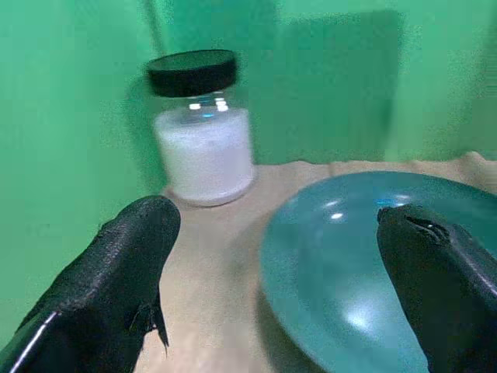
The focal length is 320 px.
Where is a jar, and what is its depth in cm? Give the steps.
Position in the image: (200, 126)
Opposite edges: (155, 134), (248, 123)
Span in pixels = sqrt((248 - 155)**2 + (134 - 123)**2) = 94 px
True span ~ 10.4 cm
Depth = focal length * true span / span in pixels = 320 * 10.4 / 94 = 35.4 cm
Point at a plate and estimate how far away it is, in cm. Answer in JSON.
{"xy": [328, 287], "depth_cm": 25.5}
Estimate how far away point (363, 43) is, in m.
0.346
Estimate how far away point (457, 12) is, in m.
0.318
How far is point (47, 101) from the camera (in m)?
0.242
